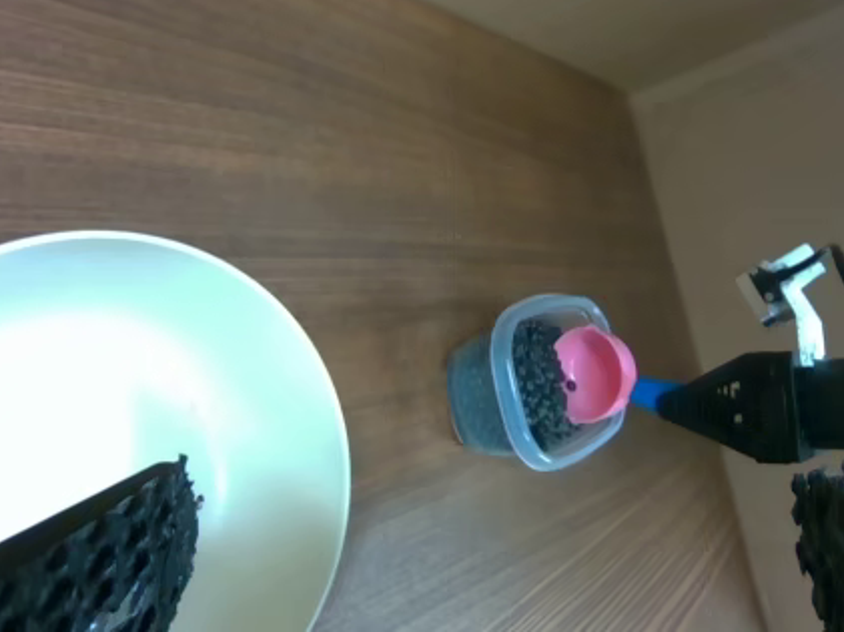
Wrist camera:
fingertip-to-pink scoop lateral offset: 2.5 in right
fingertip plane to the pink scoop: 13.5 in
